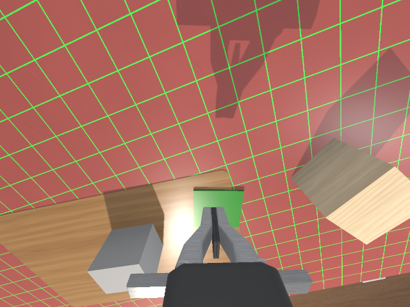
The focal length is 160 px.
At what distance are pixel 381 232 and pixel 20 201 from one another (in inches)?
13.84

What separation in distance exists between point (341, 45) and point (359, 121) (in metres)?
0.07

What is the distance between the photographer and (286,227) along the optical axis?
0.674 feet

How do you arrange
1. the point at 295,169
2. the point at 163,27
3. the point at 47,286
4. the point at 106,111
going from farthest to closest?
the point at 47,286
the point at 295,169
the point at 106,111
the point at 163,27

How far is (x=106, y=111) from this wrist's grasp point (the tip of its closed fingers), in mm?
125

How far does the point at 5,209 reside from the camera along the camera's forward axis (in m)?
0.19

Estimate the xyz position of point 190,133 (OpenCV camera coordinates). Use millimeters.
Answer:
(-13, -18, 152)

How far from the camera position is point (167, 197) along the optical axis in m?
0.18

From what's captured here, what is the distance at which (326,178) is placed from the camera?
140 millimetres

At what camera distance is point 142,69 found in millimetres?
129

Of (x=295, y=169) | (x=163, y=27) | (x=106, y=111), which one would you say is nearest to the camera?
(x=163, y=27)

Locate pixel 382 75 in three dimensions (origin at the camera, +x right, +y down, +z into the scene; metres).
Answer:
(0.144, -0.064, 0.133)

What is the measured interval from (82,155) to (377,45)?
0.27 m

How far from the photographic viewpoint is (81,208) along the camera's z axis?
18.8cm

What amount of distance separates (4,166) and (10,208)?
5.8 centimetres

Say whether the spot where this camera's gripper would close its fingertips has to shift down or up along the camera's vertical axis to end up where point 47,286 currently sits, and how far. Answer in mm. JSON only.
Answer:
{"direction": "down", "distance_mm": 159}

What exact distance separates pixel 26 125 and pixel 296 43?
0.777 feet

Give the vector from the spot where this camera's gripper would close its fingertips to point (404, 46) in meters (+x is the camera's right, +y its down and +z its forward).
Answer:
(0.145, -0.127, 0.001)

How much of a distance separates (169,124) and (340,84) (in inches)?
5.81

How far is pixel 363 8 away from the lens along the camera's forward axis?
0.377 ft

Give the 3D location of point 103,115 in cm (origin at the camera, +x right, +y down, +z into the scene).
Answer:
(-8.9, -3.3, 14.4)

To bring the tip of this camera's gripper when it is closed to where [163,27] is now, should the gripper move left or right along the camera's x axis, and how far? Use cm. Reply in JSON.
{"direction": "left", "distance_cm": 3.6}

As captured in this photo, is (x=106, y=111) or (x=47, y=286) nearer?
(x=106, y=111)

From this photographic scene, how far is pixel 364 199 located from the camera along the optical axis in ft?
0.39

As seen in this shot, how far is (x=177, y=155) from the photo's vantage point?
162mm

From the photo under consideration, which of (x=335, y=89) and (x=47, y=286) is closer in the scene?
(x=335, y=89)

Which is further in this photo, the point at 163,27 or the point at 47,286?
the point at 47,286
